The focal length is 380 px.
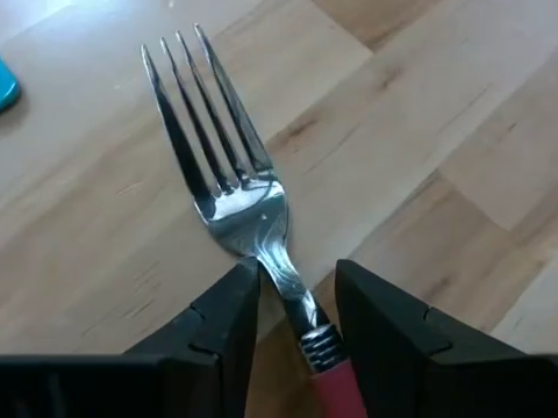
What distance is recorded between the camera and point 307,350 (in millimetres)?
97

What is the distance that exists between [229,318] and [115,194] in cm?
6.1

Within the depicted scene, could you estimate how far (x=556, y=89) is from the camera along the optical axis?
0.126 meters

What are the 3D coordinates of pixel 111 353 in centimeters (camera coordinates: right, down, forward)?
(-4.4, 3.8, 9.7)

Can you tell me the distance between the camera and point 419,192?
11.3cm

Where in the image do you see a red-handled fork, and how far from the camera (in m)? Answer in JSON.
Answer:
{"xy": [240, 199], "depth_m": 0.109}

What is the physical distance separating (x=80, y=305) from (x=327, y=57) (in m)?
0.106

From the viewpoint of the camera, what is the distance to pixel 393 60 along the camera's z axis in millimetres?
126

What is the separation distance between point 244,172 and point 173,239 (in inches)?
1.12

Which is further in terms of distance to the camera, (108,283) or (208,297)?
(108,283)

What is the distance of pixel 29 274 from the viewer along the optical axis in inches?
3.98

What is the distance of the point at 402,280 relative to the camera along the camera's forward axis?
106mm

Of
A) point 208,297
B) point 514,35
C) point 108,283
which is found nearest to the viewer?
point 208,297

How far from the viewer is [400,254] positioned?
10.8cm

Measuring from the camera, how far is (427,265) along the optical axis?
10.7 cm

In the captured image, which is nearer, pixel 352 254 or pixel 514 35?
pixel 352 254

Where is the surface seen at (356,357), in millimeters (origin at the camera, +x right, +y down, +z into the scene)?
(18, 35, 90)

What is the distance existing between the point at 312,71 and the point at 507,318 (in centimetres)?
9.3
